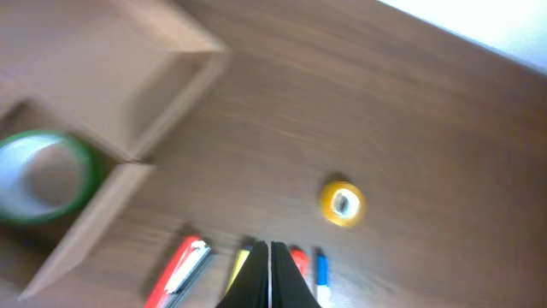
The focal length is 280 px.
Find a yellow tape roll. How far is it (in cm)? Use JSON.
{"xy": [343, 198], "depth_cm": 38.4}
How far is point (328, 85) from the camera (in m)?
0.40
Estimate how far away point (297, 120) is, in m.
0.38
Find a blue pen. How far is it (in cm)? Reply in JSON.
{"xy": [321, 283], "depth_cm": 36.4}
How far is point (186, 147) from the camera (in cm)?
35.0
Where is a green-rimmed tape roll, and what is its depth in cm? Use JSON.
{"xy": [48, 163], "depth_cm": 31.7}
